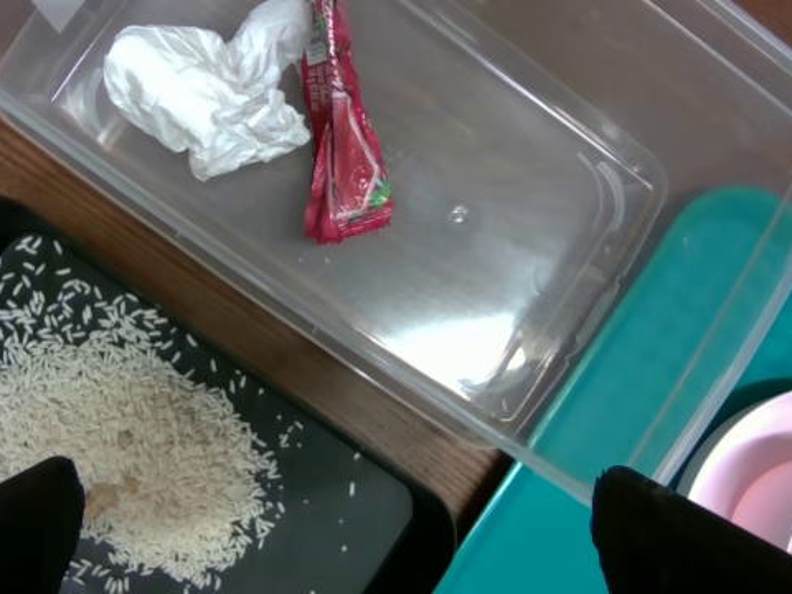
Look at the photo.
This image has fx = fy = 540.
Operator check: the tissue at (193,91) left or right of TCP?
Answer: left
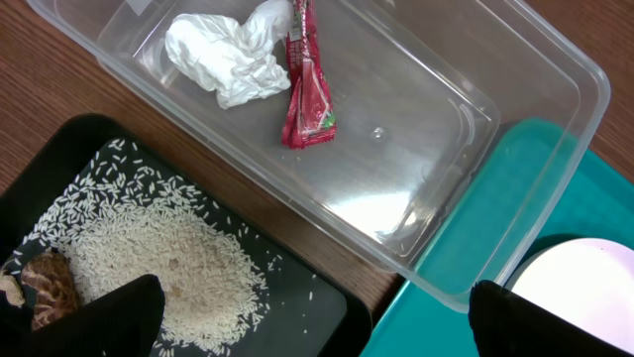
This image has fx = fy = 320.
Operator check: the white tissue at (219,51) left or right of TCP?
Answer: left
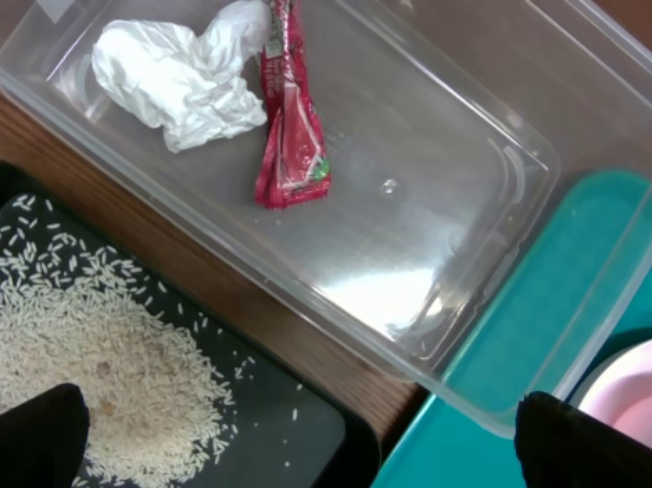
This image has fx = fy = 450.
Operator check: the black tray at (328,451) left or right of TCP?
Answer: right
